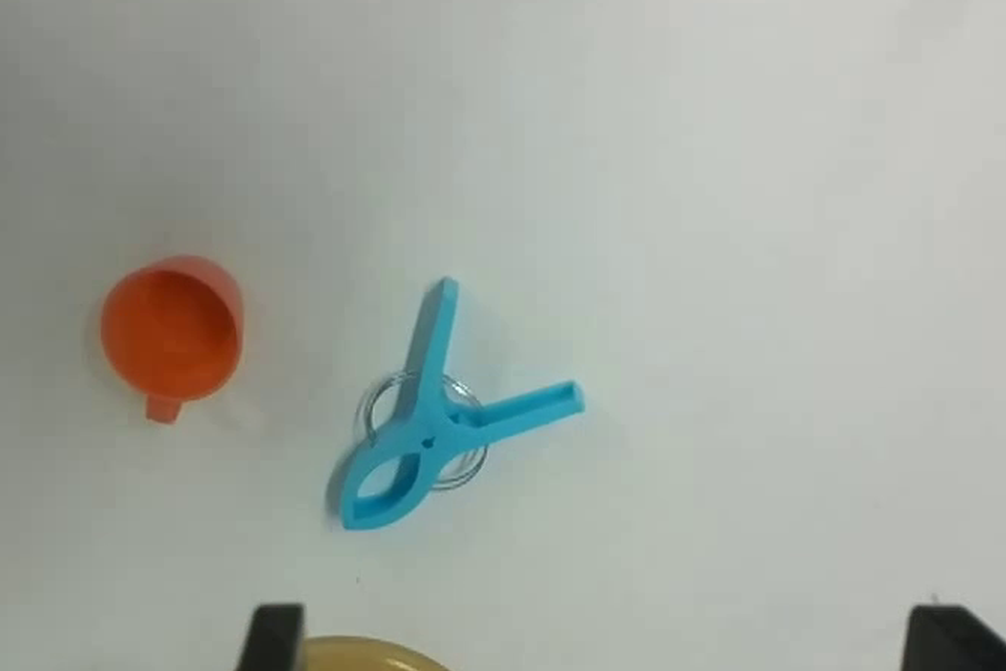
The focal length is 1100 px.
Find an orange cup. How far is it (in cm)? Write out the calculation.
Location: (170, 313)
Edge pixels: (116, 372), (238, 287)
Size in pixels = sqrt((238 - 116)**2 + (372 - 287)**2) = 149 px
Real size ~ 6.2 cm
Depth = focal length * real size / size in pixels = 1100 * 6.2 / 149 = 45.8 cm
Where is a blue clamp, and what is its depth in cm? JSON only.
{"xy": [436, 431], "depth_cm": 48.1}
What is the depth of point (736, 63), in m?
0.419
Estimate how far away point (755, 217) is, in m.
0.446
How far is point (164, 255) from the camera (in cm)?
47.1
